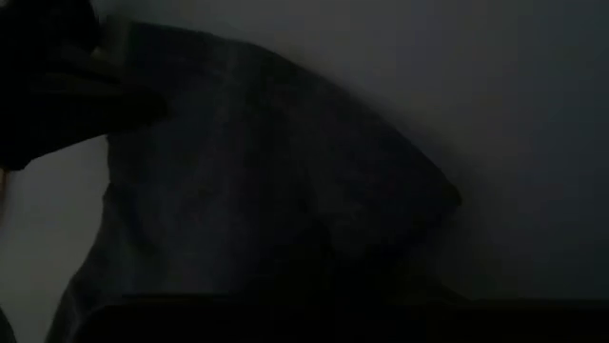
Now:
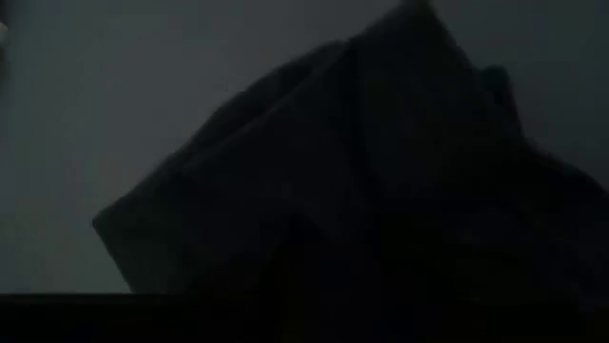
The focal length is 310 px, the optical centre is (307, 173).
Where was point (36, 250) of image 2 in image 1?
[34, 269]
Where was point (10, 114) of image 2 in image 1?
[10, 180]
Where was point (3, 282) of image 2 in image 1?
[23, 308]
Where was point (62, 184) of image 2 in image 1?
[38, 210]
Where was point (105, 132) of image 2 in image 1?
[49, 159]
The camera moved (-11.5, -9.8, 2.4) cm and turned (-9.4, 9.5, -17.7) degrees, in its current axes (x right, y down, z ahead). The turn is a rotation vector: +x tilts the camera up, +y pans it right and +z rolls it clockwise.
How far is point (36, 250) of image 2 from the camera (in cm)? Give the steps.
Same point in image 1: (34, 269)
Lens distortion: small
With the camera's turn undone = (34, 269) rotated by (9.4, -9.5, 17.7) degrees = (-80, 119)
Disparity in y = 119 - 250 = -131 px
Pixels from centre = 119 - 173 = -54 px
Depth = (focal length × move down - pixels from centre × move ahead) / disparity = (310 × (-9.8) - (-54) × 2.4) / (-131) = (-3038 - (-129.6)) / (-131) = -2908.4 / (-131) = 22.2 cm
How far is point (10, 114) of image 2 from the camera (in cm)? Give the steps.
Same point in image 1: (10, 180)
Lens distortion: small
With the camera's turn undone = (10, 180) rotated by (9.4, -9.5, 17.7) degrees = (-99, 2)
Disparity in y = 2 - 114 = -112 px
Pixels from centre = 2 - 173 = -171 px
Depth = (focal length × move down - pixels from centre × move ahead) / disparity = (310 × (-9.8) - (-171) × 2.4) / (-112) = (-3038 - (-410.4)) / (-112) = -2627.6 / (-112) = 23.5 cm
